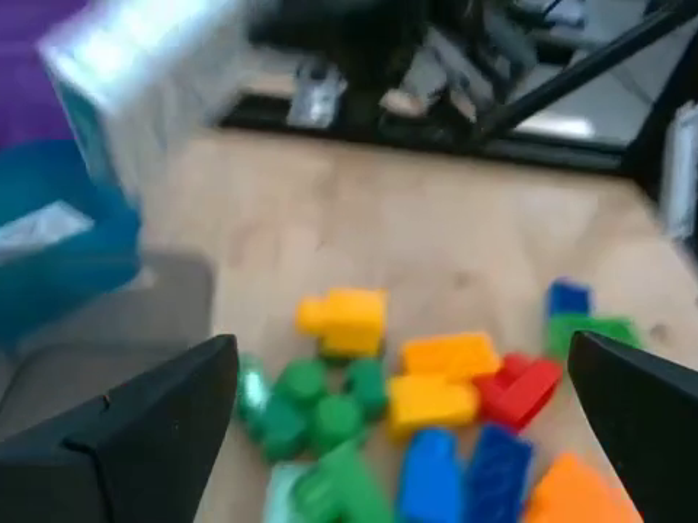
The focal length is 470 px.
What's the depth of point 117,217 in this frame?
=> Point 117,217 appears at a camera distance of 0.325m.
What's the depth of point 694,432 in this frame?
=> Point 694,432 appears at a camera distance of 0.070m.
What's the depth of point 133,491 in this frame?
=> Point 133,491 appears at a camera distance of 0.067m.
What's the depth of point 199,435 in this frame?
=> Point 199,435 appears at a camera distance of 0.087m.
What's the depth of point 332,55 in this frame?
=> Point 332,55 appears at a camera distance of 0.233m.
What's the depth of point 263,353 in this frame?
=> Point 263,353 appears at a camera distance of 0.334m.
